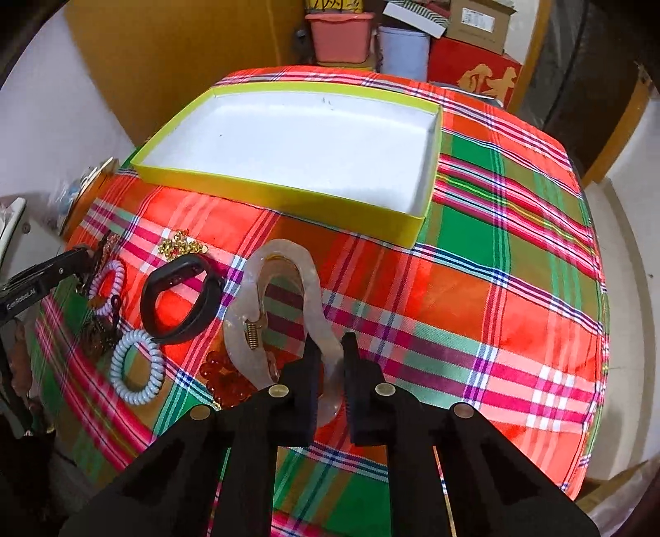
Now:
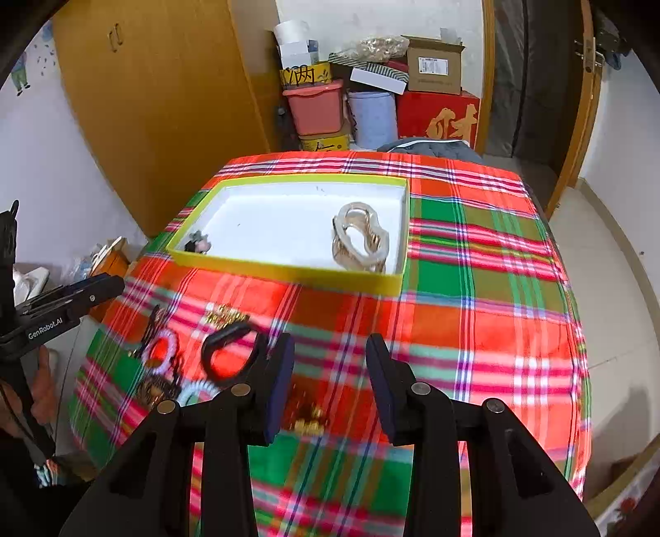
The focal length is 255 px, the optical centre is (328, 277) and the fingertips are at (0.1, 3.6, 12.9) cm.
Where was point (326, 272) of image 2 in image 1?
[316, 198]
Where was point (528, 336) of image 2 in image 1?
[559, 340]
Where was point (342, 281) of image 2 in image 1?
[337, 213]
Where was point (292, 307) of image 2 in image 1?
[263, 241]
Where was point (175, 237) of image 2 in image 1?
[143, 150]
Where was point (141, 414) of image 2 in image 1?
[83, 363]
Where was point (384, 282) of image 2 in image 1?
[394, 224]
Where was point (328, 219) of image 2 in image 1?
[332, 138]
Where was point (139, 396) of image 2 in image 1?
[82, 342]
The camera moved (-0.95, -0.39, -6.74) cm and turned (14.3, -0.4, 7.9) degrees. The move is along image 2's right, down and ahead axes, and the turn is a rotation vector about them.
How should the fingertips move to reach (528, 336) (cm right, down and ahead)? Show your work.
Same point in image 1: (559, 340)
Lens distortion: too large to triangulate
Depth by eye ≈ 17.6 cm
Right of the camera ≈ 18.4 cm
Down from the camera ≈ 5.4 cm
Offset = (right, down, depth) - fingertips = (18.4, 5.4, 17.6) - (0.1, 3.6, 12.9) = (18.3, 1.8, 4.7) cm
Is that point where the fingertips would close? no
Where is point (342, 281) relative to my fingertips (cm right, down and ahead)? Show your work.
Same point in image 1: (337, 213)
Lens distortion: small
With the camera's turn undone = (337, 213) rotated by (-14.3, 0.4, -7.9) degrees = (334, 277)
Shift in x = 334 - 342 = -8 px, too small to triangulate
Depth by eye ≈ 22.6 cm
Right of the camera = (x - centre x) × depth / focal length = (342 - 328) × 22.6 / 255 = 1.2 cm
Down from the camera = (y - centre y) × depth / focal length = (281 - 277) × 22.6 / 255 = 0.4 cm
Offset = (right, down, depth) - fingertips = (1.2, 0.4, 22.6) - (0.1, 3.6, 12.9) = (1.1, -3.2, 9.7) cm
Is that point where the fingertips would close? no
